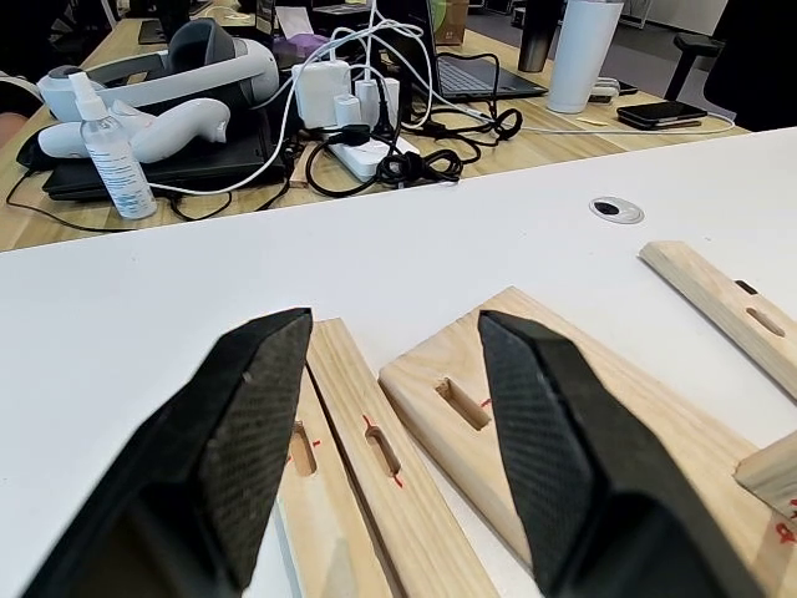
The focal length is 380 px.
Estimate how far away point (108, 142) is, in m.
0.352
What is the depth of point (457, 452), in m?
0.203
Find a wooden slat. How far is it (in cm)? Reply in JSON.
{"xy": [432, 557], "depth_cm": 17.2}
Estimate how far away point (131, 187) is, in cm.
38.2
